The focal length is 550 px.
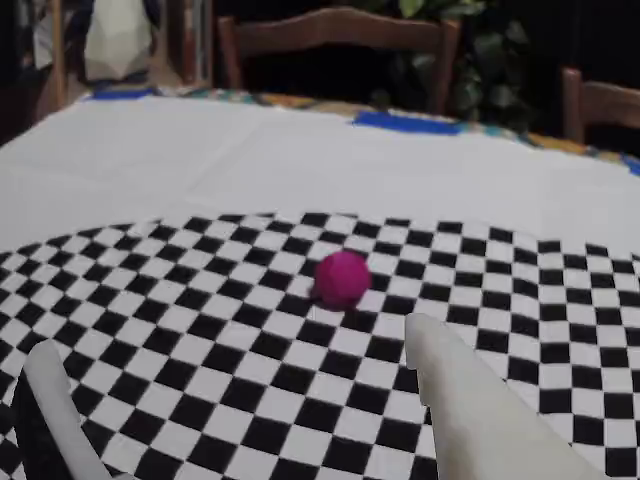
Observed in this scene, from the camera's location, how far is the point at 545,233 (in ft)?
1.365

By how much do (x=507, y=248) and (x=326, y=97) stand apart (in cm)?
80.6

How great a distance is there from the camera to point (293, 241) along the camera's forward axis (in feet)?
1.278

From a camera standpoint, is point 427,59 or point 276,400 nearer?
point 276,400

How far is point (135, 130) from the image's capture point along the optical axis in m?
0.559

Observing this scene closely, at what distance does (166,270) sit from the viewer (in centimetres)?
34.8

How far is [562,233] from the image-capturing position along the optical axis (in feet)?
1.360

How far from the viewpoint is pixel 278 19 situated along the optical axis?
1064 mm

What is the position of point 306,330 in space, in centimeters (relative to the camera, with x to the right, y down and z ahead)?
(-3.0, 5.4, 31.2)

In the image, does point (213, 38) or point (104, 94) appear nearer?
point (104, 94)

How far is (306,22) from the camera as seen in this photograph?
0.754 meters

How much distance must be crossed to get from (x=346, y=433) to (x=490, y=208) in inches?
10.01

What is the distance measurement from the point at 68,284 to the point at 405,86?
80.1cm

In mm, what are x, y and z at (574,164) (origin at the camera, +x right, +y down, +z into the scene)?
(226, -75, 533)

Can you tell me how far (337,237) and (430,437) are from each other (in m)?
0.185

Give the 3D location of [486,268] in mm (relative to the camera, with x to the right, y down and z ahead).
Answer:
(88, 22, 373)

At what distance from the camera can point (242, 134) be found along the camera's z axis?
1.806 ft

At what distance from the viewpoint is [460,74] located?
95.6 centimetres

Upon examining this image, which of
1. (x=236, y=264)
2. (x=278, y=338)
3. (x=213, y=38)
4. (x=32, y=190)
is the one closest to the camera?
(x=278, y=338)

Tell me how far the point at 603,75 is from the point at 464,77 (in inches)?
11.86

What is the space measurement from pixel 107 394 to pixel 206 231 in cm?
16.8

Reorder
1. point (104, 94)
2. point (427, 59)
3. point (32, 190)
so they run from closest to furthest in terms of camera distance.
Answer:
point (32, 190)
point (104, 94)
point (427, 59)

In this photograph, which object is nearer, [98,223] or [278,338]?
[278,338]
